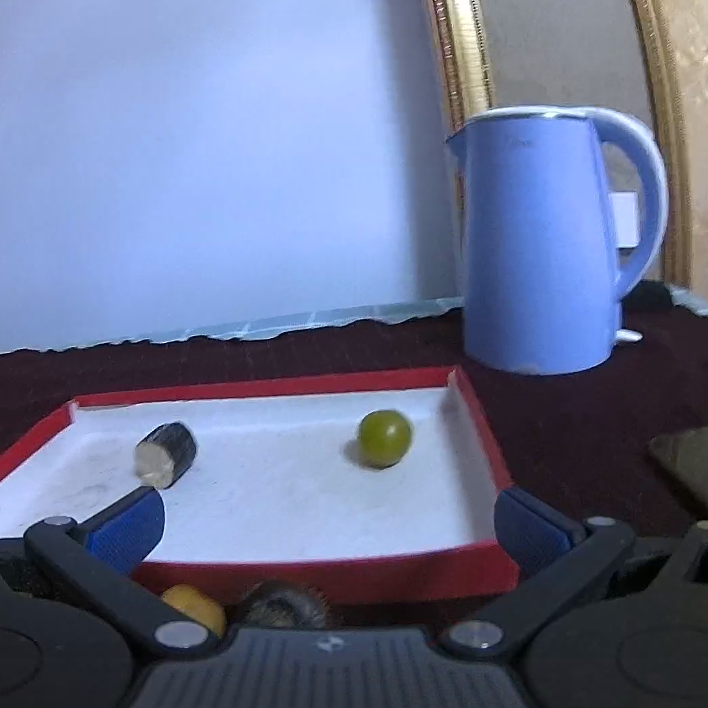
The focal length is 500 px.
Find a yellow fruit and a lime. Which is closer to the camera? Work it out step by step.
Yellow fruit: pixel (186, 599), depth ≈ 18.6 cm
Lime: pixel (385, 434), depth ≈ 29.3 cm
Compare the depths: 18.6 < 29.3
Answer: yellow fruit
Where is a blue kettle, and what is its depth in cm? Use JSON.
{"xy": [546, 282], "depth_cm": 39.1}
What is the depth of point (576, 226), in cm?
37.7
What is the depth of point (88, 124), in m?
0.858
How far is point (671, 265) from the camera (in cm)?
69.0
